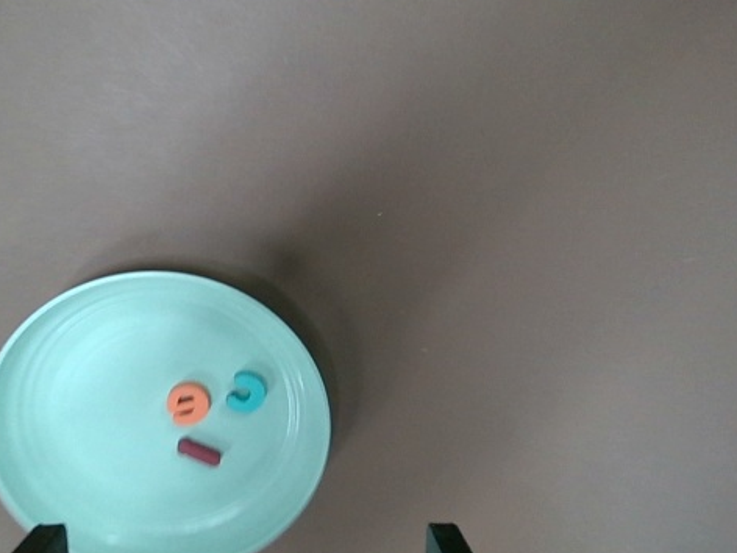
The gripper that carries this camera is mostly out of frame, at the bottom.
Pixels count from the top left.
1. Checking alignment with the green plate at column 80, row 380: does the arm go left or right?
It's left for the green plate at column 80, row 380.
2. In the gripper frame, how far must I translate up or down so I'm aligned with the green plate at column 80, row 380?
0.3 cm up in the wrist view.
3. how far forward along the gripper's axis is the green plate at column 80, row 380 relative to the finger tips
Roughly 19.0 cm ahead of the tips.
